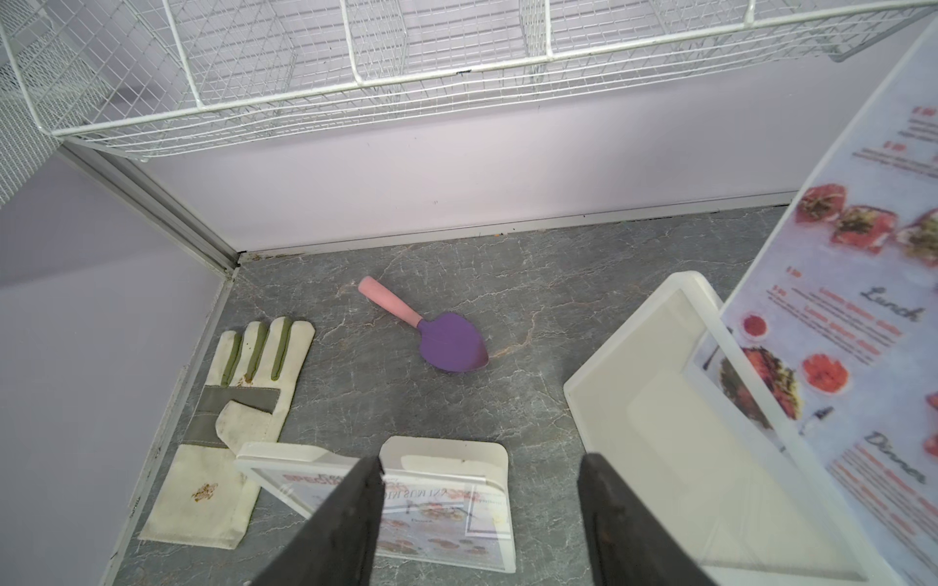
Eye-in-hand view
With 0.14 m more along my pointing direction, would I still be short of the red-headed SPECIAL MENU sheet at <832, 306>? -> No.
From the TCP, which is closer: the purple trowel at <454, 350> or the white menu holder at <750, 505>? -> white menu holder
what's the side-to-side gap from the fingers to the red-headed SPECIAL MENU sheet at <832, 306>
Report lengths in metres. Round it. -> right 0.15
wrist cam: the red-headed SPECIAL MENU sheet at <832, 306> above or below the jaws' center line, how far
Report lengths in metres. Round it. -> up 0.02
